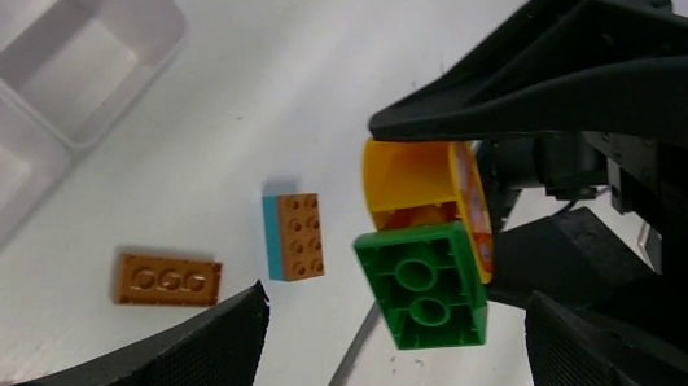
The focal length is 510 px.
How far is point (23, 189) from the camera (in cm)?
27.5
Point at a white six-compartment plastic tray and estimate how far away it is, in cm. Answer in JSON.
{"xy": [93, 26], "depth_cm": 29.9}
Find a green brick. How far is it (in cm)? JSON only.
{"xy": [421, 273], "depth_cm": 16.1}
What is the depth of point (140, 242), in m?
0.32
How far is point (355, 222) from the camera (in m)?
0.45
